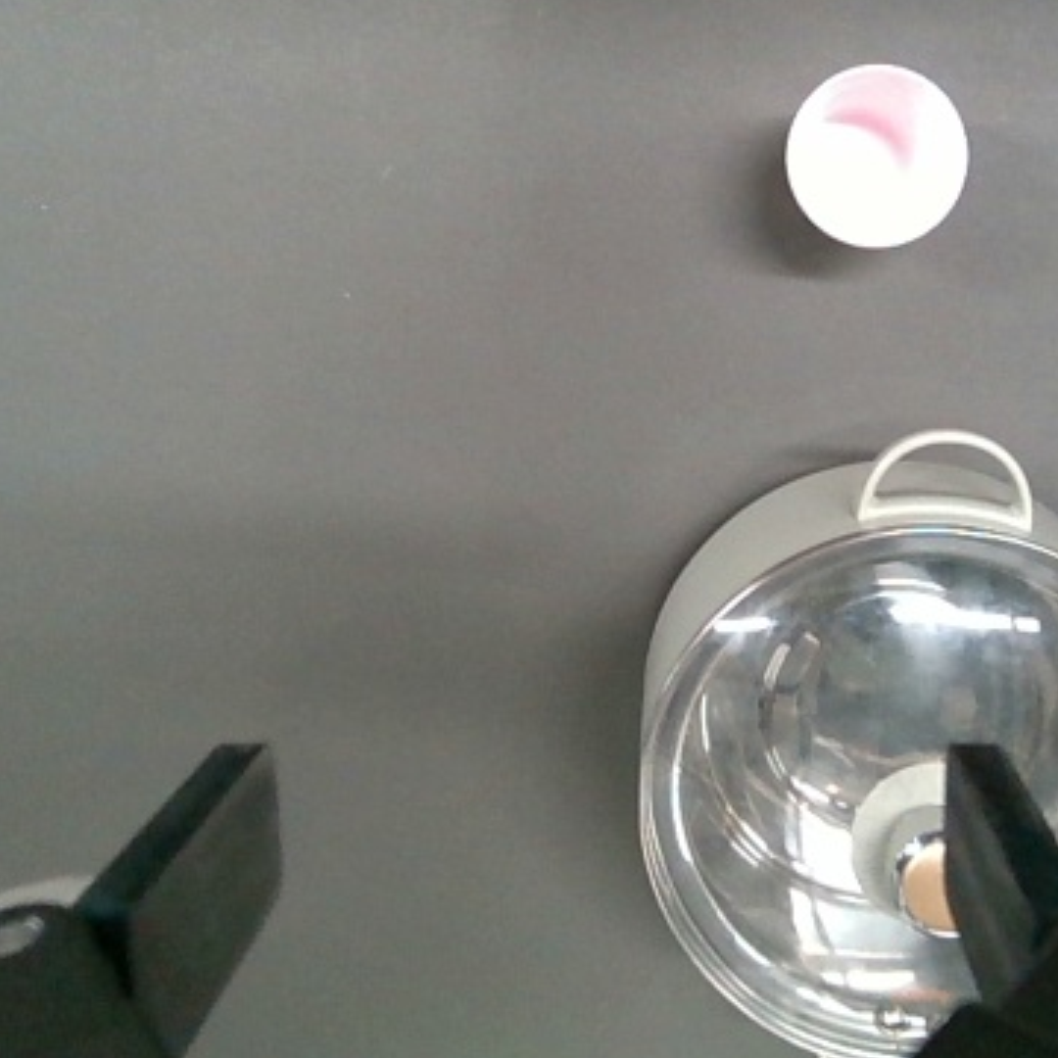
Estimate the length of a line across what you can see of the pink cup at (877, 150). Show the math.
Physical span ~ 7.9 cm
Edges: (877, 66), (877, 248)
Apparent span = 248 - 66 = 182 px
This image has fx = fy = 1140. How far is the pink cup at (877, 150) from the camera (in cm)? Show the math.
Depth = focal length * physical span / apparent span = 1140 * 7.9 / 182 = 49.5 cm
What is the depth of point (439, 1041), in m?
0.634
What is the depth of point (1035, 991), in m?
0.097
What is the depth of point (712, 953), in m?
0.476
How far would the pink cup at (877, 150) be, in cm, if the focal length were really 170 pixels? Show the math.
Depth = focal length * physical span / apparent span = 170 * 7.9 / 182 = 7.4 cm
